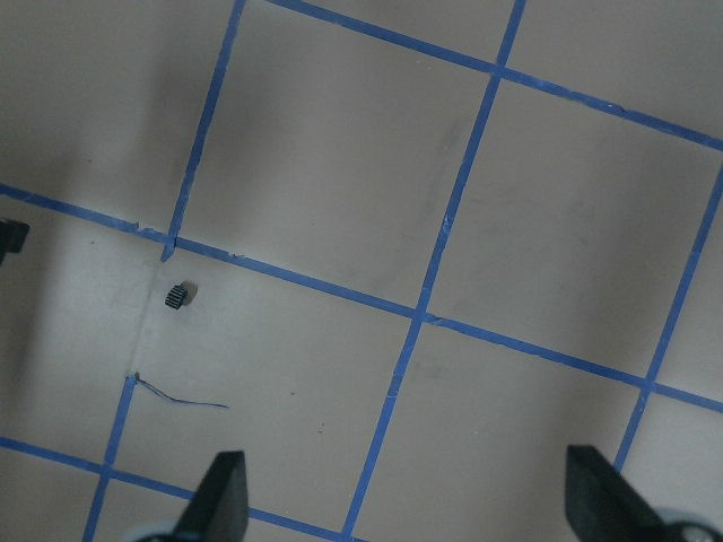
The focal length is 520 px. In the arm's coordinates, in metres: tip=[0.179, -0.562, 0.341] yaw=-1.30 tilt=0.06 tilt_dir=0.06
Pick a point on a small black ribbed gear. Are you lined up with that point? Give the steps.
Small black ribbed gear: pixel (174, 299)
Where the gripper would land: (373, 319)
Error right in the picture ≈ -0.187 m
Error up in the picture ≈ 0.024 m
Picture right, in the arm's axes = (cos(yaw), sin(yaw)) = (cos(-1.30), sin(-1.30)) = (0.267, -0.964)
Picture up, in the arm's axes = (-sin(yaw), cos(yaw)) = (0.964, 0.267)
Move = error right × picture right + error up × picture up = -0.187 × (0.267, -0.964) + 0.024 × (0.964, 0.267) = (-0.027, 0.187) m
Target = tip + move = (0.179, -0.562) + (-0.027, 0.187) = (0.152, -0.375) m
Length of the move = √((-0.027)² + 0.187²) = 0.189 m
Lined up (within 0.02 m)? 0.189 ≥ 0.02, so no
